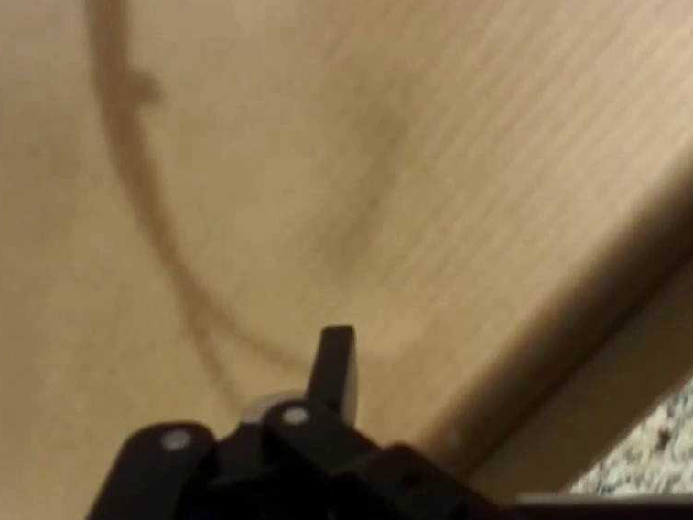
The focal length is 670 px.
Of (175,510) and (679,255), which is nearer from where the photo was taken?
(175,510)

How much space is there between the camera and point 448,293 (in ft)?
0.779

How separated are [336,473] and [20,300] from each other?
19.3cm

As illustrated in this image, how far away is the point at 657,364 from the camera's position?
211 millimetres

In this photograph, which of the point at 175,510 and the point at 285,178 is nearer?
the point at 175,510

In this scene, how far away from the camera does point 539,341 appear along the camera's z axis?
242 millimetres

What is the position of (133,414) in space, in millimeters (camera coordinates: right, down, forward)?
(-81, 60, 266)

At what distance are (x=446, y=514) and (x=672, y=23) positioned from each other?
7.01 inches

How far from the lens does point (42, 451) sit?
275mm

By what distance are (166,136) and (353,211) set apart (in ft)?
0.210

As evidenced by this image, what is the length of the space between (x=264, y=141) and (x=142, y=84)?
1.57 inches

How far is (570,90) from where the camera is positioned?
0.208m

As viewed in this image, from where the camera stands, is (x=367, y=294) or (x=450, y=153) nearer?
(x=450, y=153)

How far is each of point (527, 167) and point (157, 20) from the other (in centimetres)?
12.3

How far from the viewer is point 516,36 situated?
0.203 metres

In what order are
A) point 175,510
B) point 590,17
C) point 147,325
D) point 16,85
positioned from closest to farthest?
point 175,510
point 590,17
point 16,85
point 147,325

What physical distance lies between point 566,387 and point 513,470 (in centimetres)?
3.7

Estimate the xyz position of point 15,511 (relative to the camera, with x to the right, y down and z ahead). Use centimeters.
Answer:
(-13.5, 10.4, 28.7)

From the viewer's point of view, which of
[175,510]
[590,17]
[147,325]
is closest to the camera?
[175,510]

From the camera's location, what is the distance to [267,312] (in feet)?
0.805

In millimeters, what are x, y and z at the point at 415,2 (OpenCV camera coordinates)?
(21, -77, 202)

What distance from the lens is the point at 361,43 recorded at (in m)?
0.208

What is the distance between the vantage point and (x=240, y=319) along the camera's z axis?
0.247m
